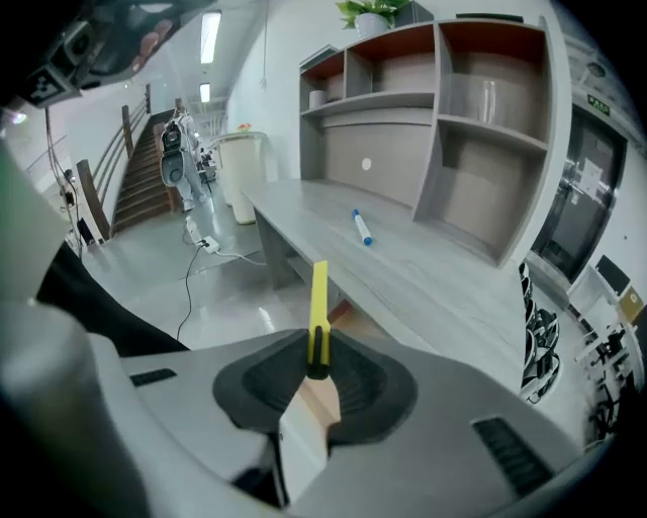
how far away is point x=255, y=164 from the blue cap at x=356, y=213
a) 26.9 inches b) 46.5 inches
b

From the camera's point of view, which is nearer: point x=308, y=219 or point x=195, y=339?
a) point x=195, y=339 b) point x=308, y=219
b

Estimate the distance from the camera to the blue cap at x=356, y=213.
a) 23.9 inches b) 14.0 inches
b

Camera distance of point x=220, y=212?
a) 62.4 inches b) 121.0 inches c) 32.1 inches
a

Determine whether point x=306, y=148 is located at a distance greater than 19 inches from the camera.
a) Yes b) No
a

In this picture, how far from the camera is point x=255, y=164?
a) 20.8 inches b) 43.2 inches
b

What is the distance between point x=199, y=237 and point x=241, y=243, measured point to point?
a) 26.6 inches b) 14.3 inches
b

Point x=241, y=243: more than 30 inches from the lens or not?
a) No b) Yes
b

